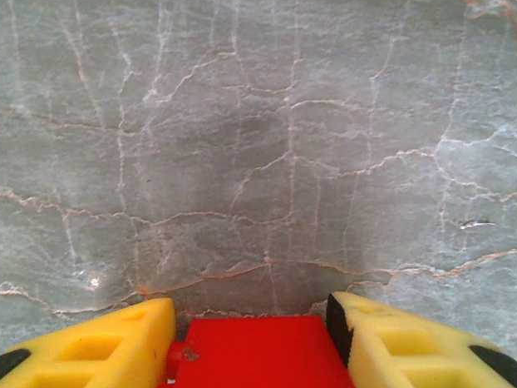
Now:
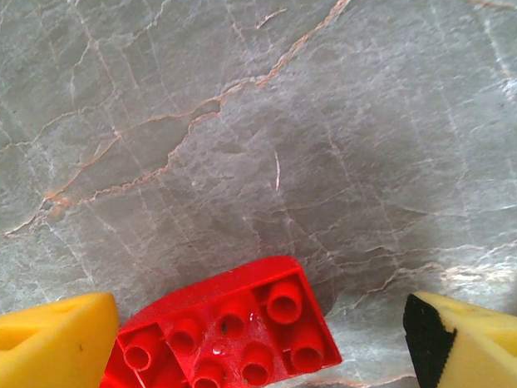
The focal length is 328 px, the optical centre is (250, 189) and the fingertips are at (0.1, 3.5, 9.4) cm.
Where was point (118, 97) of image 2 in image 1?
[289, 225]
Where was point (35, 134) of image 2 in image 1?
[162, 217]
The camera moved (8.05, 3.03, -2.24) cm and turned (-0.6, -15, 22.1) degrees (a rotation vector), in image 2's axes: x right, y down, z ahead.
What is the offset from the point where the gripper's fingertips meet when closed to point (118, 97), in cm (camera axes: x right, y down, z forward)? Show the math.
In image 1: (289, 225)
Lens distortion: small
Corrected for the turn = (289, 225) rotated by (0.6, 15, -22.1) degrees = (390, 188)
Shift in x = 390 − 118 = 272 px
Pixels from centre = 390 − 250 = 140 px
Depth = (focal length × move right − pixels from centre × move ahead) / shift = (328 × 8.05 − 140 × (-2.24)) / 272 = (2640.4 − (-313.6)) / 272 = 2954 / 272 = 10.9 cm
Right of the camera = (x − centre x) × depth / focal length = (118 − 250) × 10.9 / 328 = -4.4 cm
Down from the camera = (y − centre y) × depth / focal length = (97 − 189) × 10.9 / 328 = -3.1 cm
Offset = (right, down, depth) − fingertips = (-4.4, -3.1, 10.9) − (0.1, 3.5, 9.4) = (-4.5, -6.6, 1.5) cm
Between the fingers? no
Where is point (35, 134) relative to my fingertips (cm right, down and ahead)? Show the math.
In image 1: (162, 217)
Lens distortion: small
Corrected for the turn = (162, 217) rotated by (0.6, 15, -22.1) degrees = (264, 227)
Shift in x = 264 − 35 = 229 px
Pixels from centre = 264 − 250 = 14 px
Depth = (focal length × move right − pixels from centre × move ahead) / shift = (328 × 8.05 − 14 × (-2.24)) / 229 = (2640.4 − (-31.36)) / 229 = 2671.76 / 229 = 11.7 cm
Right of the camera = (x − centre x) × depth / focal length = (35 − 250) × 11.7 / 328 = -7.7 cm
Down from the camera = (y − centre y) × depth / focal length = (134 − 189) × 11.7 / 328 = -2.0 cm
Offset = (right, down, depth) − fingertips = (-7.7, -2.0, 11.7) − (0.1, 3.5, 9.4) = (-7.8, -5.5, 2.3) cm
Between the fingers? no
